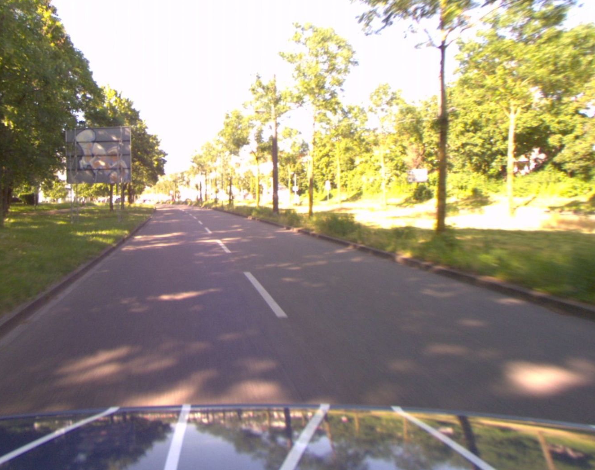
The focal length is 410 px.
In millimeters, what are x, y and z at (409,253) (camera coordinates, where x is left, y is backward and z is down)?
(-2301, -10317, 379)

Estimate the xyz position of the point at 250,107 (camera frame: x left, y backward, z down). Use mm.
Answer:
(3518, -28836, -9102)

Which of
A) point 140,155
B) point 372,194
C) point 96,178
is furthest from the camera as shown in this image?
point 372,194

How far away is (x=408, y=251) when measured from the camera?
35.8 feet

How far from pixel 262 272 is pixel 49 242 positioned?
6.62 meters

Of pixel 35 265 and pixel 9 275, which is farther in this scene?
pixel 35 265

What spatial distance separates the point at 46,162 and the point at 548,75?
65.0 feet

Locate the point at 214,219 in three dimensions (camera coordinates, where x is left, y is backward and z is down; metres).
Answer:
(5.63, -26.58, -1.00)

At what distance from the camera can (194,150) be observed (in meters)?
58.9

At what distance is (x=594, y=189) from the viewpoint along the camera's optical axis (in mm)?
31824

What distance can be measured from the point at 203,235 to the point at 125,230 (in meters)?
3.30

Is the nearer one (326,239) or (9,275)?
(9,275)

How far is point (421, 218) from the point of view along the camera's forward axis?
23252mm

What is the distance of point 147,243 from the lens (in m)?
13.7

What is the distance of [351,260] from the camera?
10610 millimetres

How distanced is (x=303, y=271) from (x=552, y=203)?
28805 mm

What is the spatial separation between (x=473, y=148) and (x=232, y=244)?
1364 inches

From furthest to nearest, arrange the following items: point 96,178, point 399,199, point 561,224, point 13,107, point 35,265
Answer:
1. point 399,199
2. point 96,178
3. point 561,224
4. point 13,107
5. point 35,265

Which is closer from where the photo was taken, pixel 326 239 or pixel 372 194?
pixel 326 239

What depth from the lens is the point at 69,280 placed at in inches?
276

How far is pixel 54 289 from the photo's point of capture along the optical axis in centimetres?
612

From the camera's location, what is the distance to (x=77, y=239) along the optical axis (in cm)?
1208

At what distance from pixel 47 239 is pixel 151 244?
3528 mm
